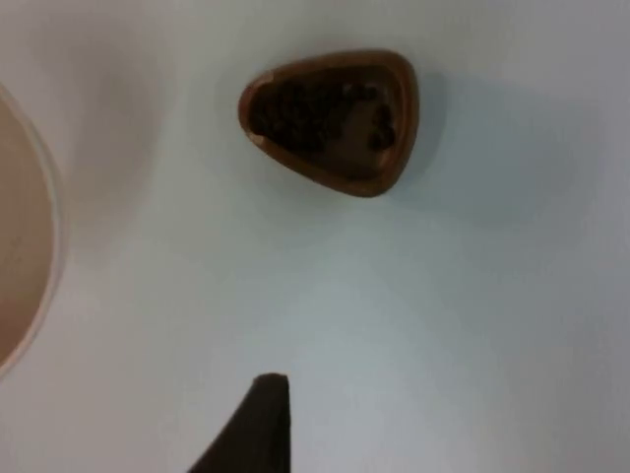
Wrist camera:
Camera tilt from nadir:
6°
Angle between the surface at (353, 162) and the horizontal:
19°
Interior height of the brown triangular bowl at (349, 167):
17 millimeters
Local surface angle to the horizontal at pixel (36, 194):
1°
